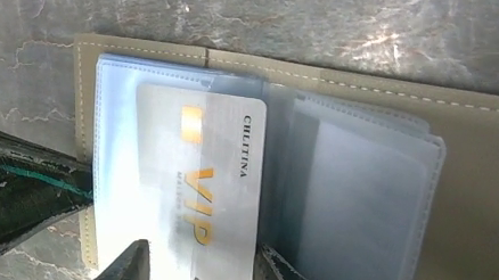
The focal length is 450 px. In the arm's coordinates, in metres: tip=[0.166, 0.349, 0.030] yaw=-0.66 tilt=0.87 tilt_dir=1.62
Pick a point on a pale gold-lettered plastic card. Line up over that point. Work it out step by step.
Pale gold-lettered plastic card: at (207, 187)
Where the gripper would land: (203, 250)
Gap right in the image: about 0.003 m
Gap up in the image: about 0.022 m
Image right, in the arm's axes = (cos(yaw), sin(yaw)) = (cos(-0.66), sin(-0.66)) = (0.790, -0.613)
Image up, in the arm's axes = (-sin(yaw), cos(yaw)) = (0.613, 0.790)
Move = gap right * image right + gap up * image up = 0.003 * (0.790, -0.613) + 0.022 * (0.613, 0.790) = (0.016, 0.016) m
New position = tip + move = (0.166, 0.349) + (0.016, 0.016) = (0.182, 0.365) m
Length of the move = sqrt(0.016^2 + 0.016^2) = 0.023 m
Lined up to begin with (within 0.02 m)? 0.023 >= 0.02, so no
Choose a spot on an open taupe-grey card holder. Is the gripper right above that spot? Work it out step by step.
Open taupe-grey card holder: at (492, 210)
Where the gripper would land: (203, 250)
Gap right in the image: about 0.080 m
Gap up in the image: about 0.024 m
Image right, in the arm's axes = (cos(yaw), sin(yaw)) = (cos(-0.66), sin(-0.66)) = (0.790, -0.613)
Image up, in the arm's axes = (-sin(yaw), cos(yaw)) = (0.613, 0.790)
Move = gap right * image right + gap up * image up = 0.080 * (0.790, -0.613) + 0.024 * (0.613, 0.790) = (0.078, -0.030) m
New position = tip + move = (0.166, 0.349) + (0.078, -0.030) = (0.244, 0.319) m
Length of the move = sqrt(0.078^2 + (-0.030)^2) = 0.084 m
Lined up (within 0.02 m)? 0.084 >= 0.02, so no
